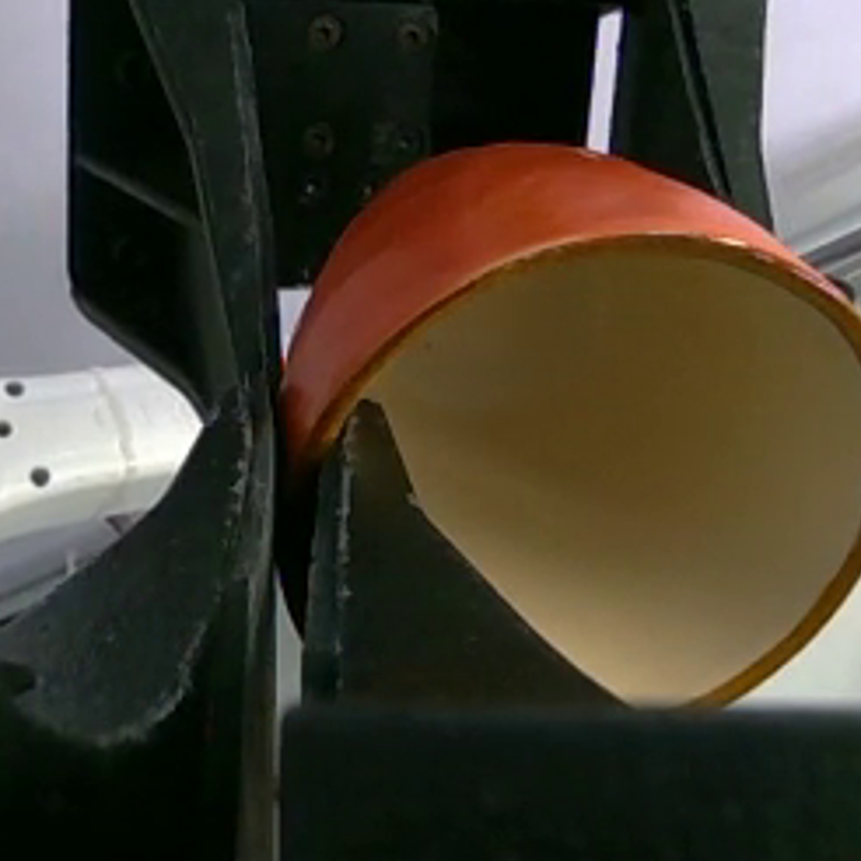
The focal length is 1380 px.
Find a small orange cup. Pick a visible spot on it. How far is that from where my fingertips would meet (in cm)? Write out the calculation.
Where the fingertips would meet: at (311, 417), depth ≈ 14.9 cm
Small orange cup: at (638, 411), depth ≈ 15.8 cm
Ahead = object depth - fingertip depth = 15.8 - 14.9 = 0.9 cm
Right of the fingertips ≈ 3.7 cm
Down from the fingertips ≈ 0.0 cm
Straight-line distance = √(ahead² + right² + down²) = √(0.9² + 3.7² + 0.0²) = 3.8 cm
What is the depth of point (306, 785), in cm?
3.2
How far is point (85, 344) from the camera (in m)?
0.809
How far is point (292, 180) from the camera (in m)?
0.227
